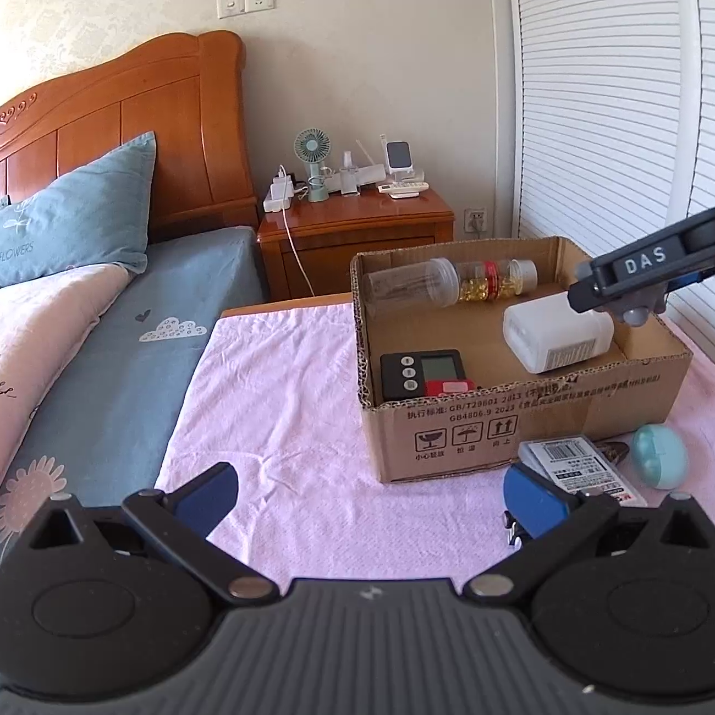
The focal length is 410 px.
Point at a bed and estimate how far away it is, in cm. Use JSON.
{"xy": [73, 330], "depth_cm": 61.2}
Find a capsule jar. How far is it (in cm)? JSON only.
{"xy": [491, 278], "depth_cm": 41.2}
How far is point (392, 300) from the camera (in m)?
0.41
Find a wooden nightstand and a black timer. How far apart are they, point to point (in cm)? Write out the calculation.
Wooden nightstand: at (359, 237), depth ≈ 93.7 cm
Black timer: at (423, 372), depth ≈ 33.5 cm
Offset across the image ≈ 32.1 cm
Depth offset = 93.7 - 33.5 = 60.2 cm
Straight-line distance = √(offset across the image² + depth offset²) = √(32.1² + 60.2²) = 68.2 cm
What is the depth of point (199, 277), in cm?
79.8
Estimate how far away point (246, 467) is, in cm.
30.5
